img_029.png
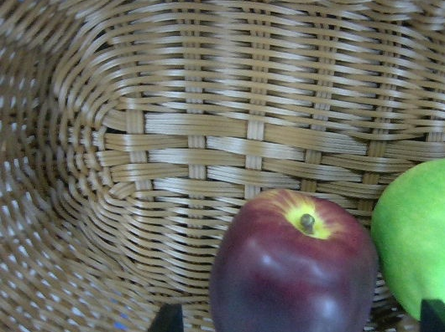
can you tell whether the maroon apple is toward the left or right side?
right
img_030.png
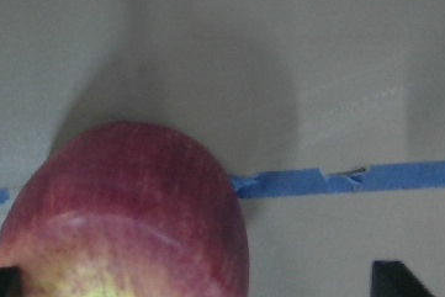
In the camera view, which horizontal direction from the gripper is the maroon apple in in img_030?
left
